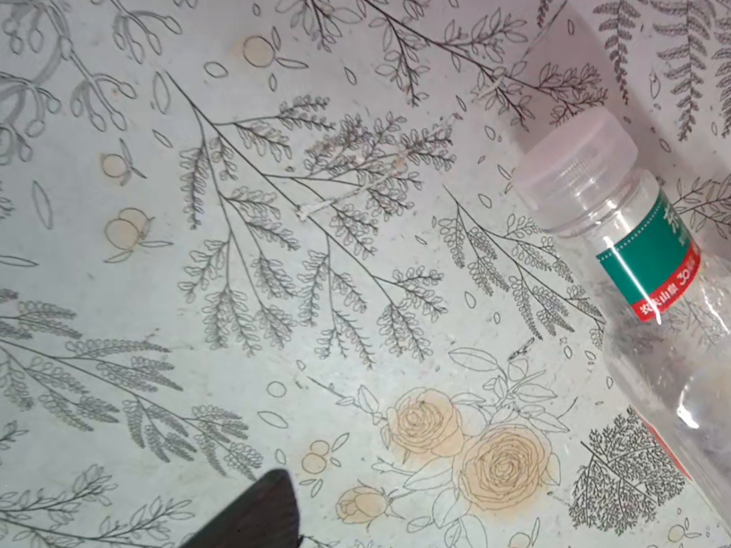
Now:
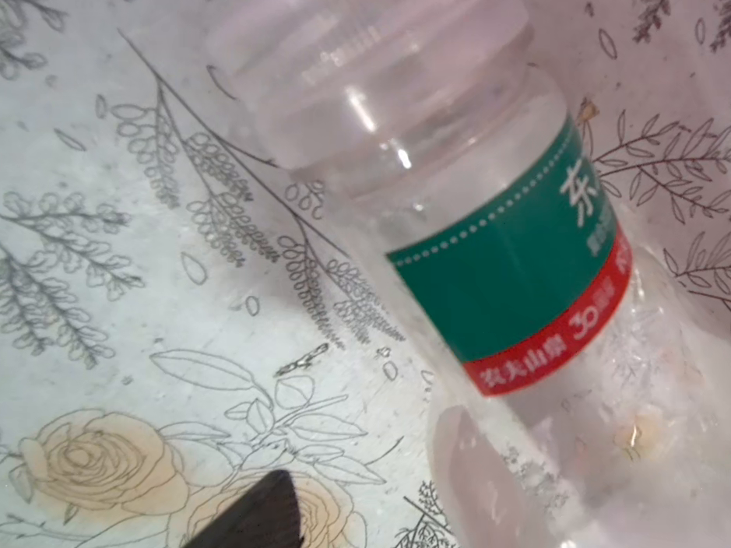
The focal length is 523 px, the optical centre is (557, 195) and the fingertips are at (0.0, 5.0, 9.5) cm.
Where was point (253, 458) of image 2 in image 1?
[497, 416]
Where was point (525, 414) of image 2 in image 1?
[662, 327]
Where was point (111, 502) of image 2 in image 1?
[426, 448]
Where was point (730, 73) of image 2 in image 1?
out of view
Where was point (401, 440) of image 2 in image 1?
[576, 399]
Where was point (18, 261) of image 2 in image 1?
[395, 305]
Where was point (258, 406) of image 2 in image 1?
[499, 380]
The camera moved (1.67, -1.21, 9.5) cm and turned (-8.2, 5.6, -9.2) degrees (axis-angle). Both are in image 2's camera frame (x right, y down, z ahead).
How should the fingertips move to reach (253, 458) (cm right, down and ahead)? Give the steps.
Match in image 1: (497, 416)
Lens distortion: small
Corrected for the turn = (497, 416) rotated by (8.2, -5.6, 9.2) degrees = (421, 320)
Shift in x = 421 − 253 = 168 px
Pixels from centre = 421 − 557 = -136 px
Depth = (focal length × move right − pixels from centre × move ahead) ÷ shift = (523 × 1.67 − (-136) × 9.5) ÷ 168 = (873.41 − (-1292)) ÷ 168 = 2165.41 ÷ 168 = 12.9 cm
Right of the camera ≈ -7.5 cm
Down from the camera ≈ 6.1 cm
From the fingertips = (right, down, depth) − fingertips = (-7.5, 6.1, 12.9) − (0.0, 5.0, 9.5) = (-7.5, 1.1, 3.4) cm
Between the fingers? no
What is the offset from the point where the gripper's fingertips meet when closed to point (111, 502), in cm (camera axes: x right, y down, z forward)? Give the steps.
Match in image 1: (426, 448)
Lens distortion: small
Corrected for the turn = (426, 448) rotated by (8.2, -5.6, 9.2) degrees = (346, 341)
Shift in x = 346 − 111 = 235 px
Pixels from centre = 346 − 557 = -211 px
Depth = (focal length × move right − pixels from centre × move ahead) ÷ shift = (523 × 1.67 − (-211) × 9.5) ÷ 235 = (873.41 − (-2004.5)) ÷ 235 = 2877.91 ÷ 235 = 12.2 cm
Right of the camera ≈ -10.4 cm
Down from the camera ≈ 6.7 cm
From the fingertips = (right, down, depth) − fingertips = (-10.4, 6.7, 12.2) − (0.0, 5.0, 9.5) = (-10.4, 1.7, 2.7) cm
Between the fingers? no
